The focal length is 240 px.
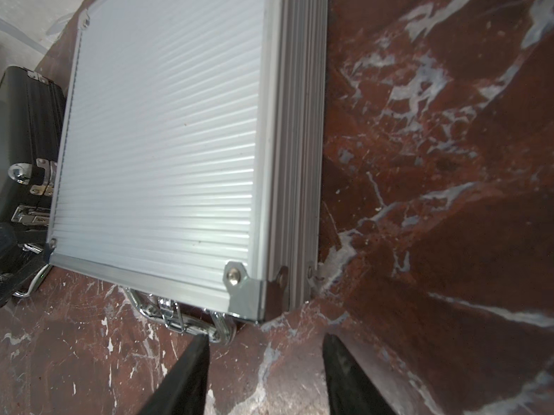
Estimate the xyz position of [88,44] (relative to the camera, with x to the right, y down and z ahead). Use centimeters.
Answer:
(-15.7, -12.7, 18.9)

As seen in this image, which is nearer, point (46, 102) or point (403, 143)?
point (403, 143)

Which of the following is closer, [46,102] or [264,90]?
[264,90]

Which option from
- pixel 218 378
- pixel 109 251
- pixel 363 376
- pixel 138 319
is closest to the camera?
pixel 363 376

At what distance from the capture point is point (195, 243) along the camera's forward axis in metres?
0.106

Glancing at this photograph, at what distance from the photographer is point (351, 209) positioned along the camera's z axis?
13.9 centimetres

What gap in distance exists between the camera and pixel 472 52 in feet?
0.402

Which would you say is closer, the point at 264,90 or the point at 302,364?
the point at 264,90

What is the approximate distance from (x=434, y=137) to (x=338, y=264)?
7.9cm

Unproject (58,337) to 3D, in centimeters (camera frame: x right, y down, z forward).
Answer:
(-27.3, 15.1, 27.9)

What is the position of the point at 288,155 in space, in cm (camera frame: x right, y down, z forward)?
(0.4, -2.1, 10.2)

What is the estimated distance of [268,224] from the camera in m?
0.091

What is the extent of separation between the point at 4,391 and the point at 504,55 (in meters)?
0.657

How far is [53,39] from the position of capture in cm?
44.3

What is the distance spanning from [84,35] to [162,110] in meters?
0.151

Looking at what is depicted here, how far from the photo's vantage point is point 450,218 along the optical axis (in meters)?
0.118

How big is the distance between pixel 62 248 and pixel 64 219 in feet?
0.070

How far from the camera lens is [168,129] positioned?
0.413 feet

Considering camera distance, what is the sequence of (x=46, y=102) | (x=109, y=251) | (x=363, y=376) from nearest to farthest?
(x=363, y=376) < (x=109, y=251) < (x=46, y=102)

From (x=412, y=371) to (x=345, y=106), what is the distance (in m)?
0.136

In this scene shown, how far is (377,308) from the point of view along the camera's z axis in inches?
4.97

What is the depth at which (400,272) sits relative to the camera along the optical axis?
0.407 feet

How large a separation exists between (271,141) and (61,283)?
0.359 metres
